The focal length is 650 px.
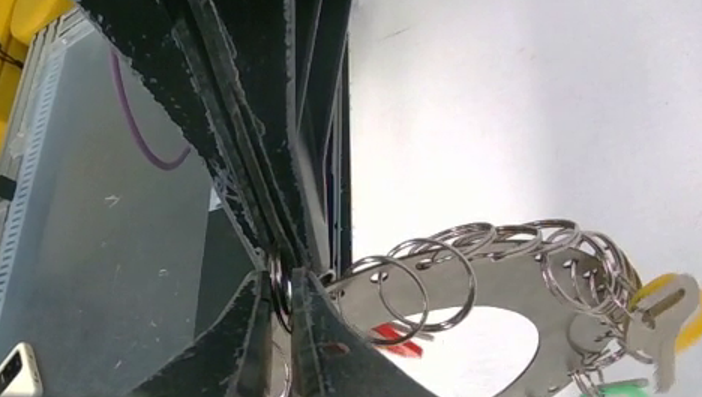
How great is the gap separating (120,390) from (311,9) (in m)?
0.486

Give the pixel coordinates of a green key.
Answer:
(611,394)

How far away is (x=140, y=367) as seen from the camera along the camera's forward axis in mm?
541

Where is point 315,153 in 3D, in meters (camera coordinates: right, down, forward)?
(-0.009, -0.011, 0.159)

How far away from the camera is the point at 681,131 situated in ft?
1.224

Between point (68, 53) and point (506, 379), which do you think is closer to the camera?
point (506, 379)

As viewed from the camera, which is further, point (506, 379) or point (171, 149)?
point (171, 149)

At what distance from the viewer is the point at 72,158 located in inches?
29.86

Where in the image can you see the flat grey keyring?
(509,280)

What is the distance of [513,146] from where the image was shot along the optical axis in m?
0.429

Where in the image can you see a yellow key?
[686,309]

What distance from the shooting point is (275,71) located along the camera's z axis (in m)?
0.126

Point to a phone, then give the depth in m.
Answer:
(6, 372), 0.639 m

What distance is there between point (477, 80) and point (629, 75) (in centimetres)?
9.9

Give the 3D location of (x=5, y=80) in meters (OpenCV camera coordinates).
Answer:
(-1.250, -0.429, 2.223)

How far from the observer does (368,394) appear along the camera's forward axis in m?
0.080

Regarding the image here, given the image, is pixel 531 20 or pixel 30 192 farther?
pixel 30 192

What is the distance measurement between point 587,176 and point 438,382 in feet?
0.490

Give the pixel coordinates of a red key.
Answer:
(392, 333)

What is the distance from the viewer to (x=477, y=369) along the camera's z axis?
380mm

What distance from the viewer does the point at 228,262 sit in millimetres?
530
